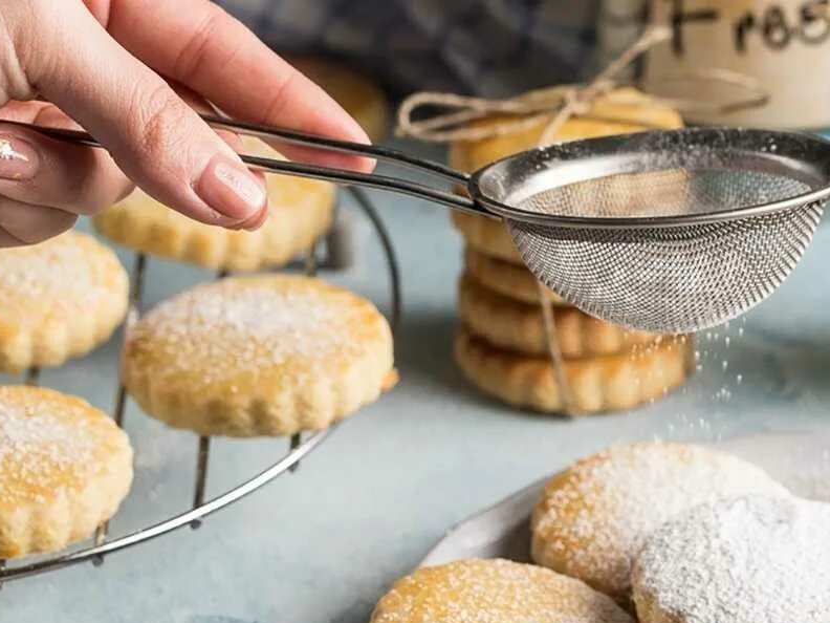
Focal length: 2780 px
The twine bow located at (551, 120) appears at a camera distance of 80 cm.
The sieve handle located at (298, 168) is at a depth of 62 cm.
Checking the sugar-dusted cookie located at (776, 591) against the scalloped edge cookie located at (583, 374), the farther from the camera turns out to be the scalloped edge cookie.
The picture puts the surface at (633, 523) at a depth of 69 cm.
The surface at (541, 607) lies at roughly 65 cm from the camera.
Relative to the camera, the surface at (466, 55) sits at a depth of 99 cm.
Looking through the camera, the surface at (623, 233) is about 63 cm away.
